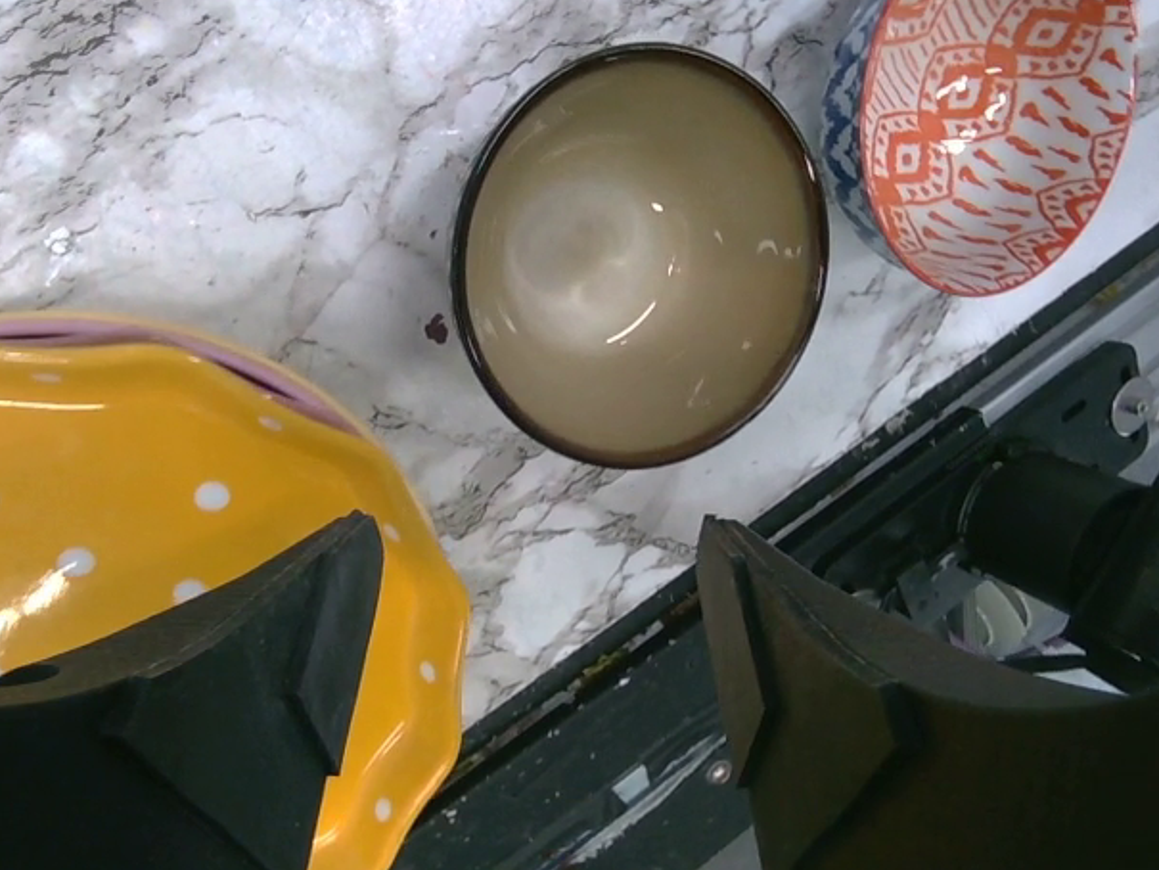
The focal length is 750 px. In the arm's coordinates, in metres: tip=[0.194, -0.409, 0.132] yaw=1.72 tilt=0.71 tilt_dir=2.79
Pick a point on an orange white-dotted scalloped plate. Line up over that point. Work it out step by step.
Orange white-dotted scalloped plate: at (133, 470)
Spot straight below the gripper: (421, 412)
Gap right in the image ≈ -0.079 m
Gap up in the image ≈ 0.004 m
Image right, in the arm's axes = (cos(yaw), sin(yaw)) = (cos(1.72), sin(1.72)) = (-0.149, 0.989)
Image up, in the arm's axes = (-sin(yaw), cos(yaw)) = (-0.989, -0.149)
Move = gap right * image right + gap up * image up = -0.079 * (-0.149, 0.989) + 0.004 * (-0.989, -0.149) = (0.008, -0.079) m
Target = tip + move = (0.194, -0.409) + (0.008, -0.079) = (0.202, -0.488) m
Distance to move = sqrt(0.008^2 + (-0.079)^2) = 0.079 m
Lined up already (within 0.02 m)? 0.079 >= 0.02, so no
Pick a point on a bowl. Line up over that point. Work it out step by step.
Bowl: at (638, 257)
Spot straight below the gripper: (421, 412)
Gap right in the image ≈ 0.077 m
Gap up in the image ≈ 0.050 m
Image right, in the arm's axes = (cos(yaw), sin(yaw)) = (cos(1.72), sin(1.72)) = (-0.149, 0.989)
Image up, in the arm's axes = (-sin(yaw), cos(yaw)) = (-0.989, -0.149)
Move = gap right * image right + gap up * image up = 0.077 * (-0.149, 0.989) + 0.050 * (-0.989, -0.149) = (-0.061, 0.069) m
Target = tip + move = (0.194, -0.409) + (-0.061, 0.069) = (0.133, -0.340) m
Distance to move = sqrt((-0.061)^2 + 0.069^2) = 0.092 m
Lined up already (within 0.02 m)? 0.092 >= 0.02, so no
